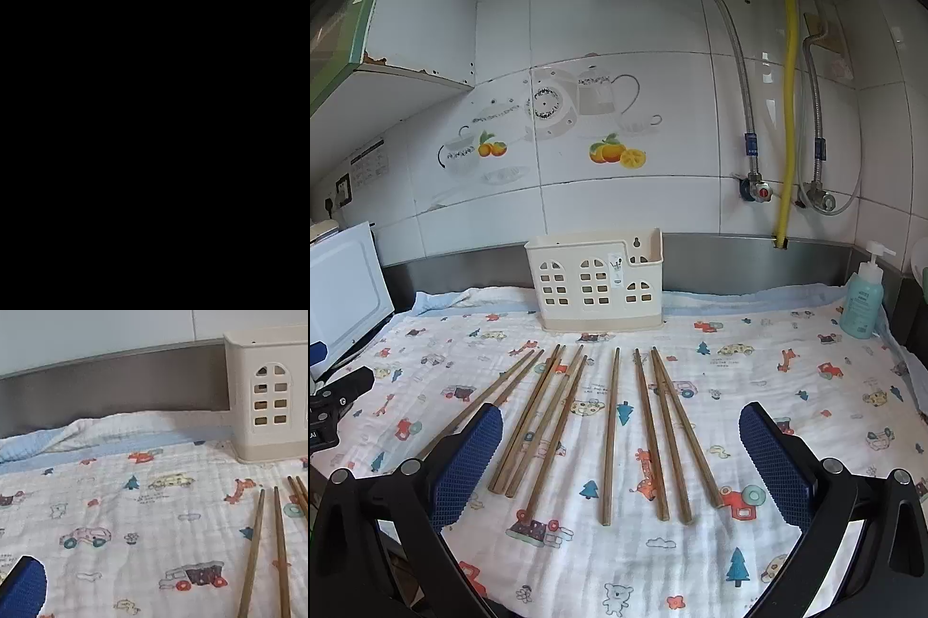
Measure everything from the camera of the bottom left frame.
the printed cloth seen at 128,549 camera range (mm) = 325
the cream plastic utensil holder seen at 306,397 camera range (mm) = 367
the point at 244,515 camera range (mm) = 339
the point at 247,486 camera range (mm) = 376
